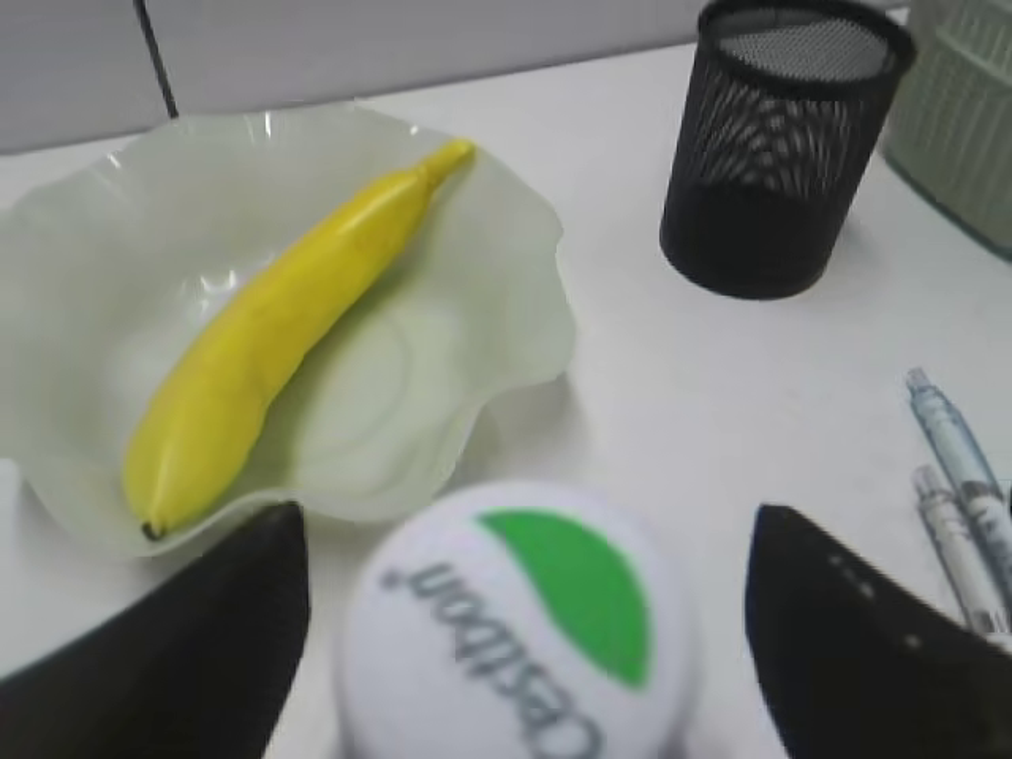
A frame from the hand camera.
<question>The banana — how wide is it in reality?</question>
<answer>1.2 in, roughly.</answer>
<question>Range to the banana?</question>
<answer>About 10.5 in from the camera.</answer>
